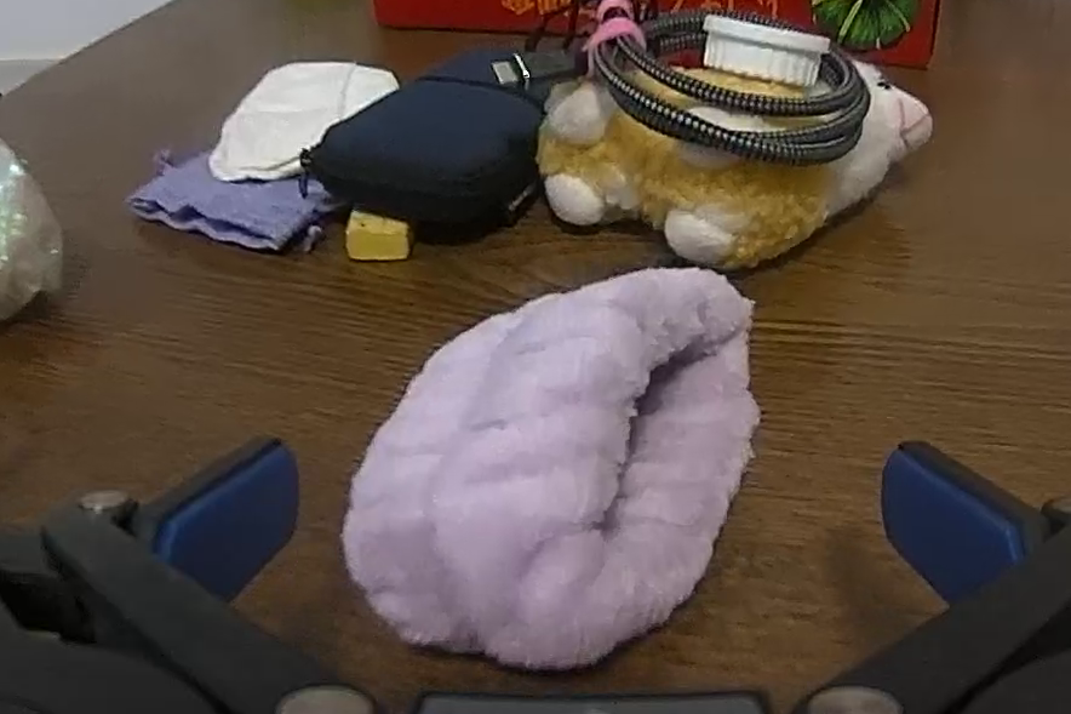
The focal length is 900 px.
Prompt: Any idea how wide the fluffy lilac towel at (540, 501) is in cm?
Response: 7.1 cm

Prompt: the plush toy at (722, 210) or the white cloth at (298, 101) nearer to camera
Response: the plush toy

